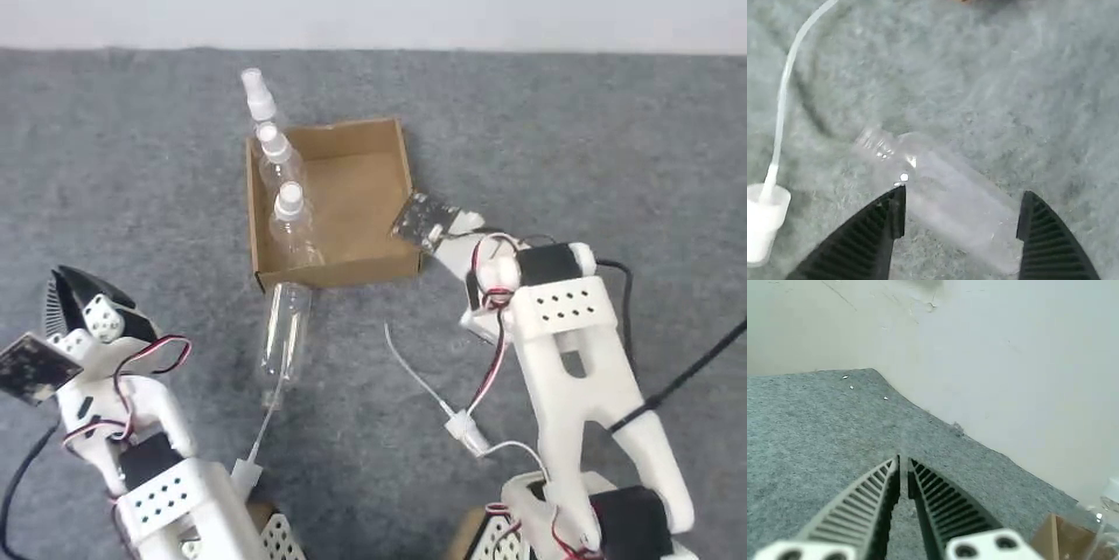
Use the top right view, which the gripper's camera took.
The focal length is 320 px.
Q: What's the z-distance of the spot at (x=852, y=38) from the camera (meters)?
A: 0.18 meters
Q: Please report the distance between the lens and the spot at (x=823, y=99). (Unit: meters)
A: 0.18 meters
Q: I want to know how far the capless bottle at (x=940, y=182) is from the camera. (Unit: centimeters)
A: 20 centimeters
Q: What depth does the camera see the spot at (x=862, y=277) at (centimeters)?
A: 9 centimeters
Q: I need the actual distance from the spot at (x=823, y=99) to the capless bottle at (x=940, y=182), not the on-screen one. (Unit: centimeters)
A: 8 centimeters
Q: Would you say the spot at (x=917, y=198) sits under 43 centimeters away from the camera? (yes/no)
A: yes
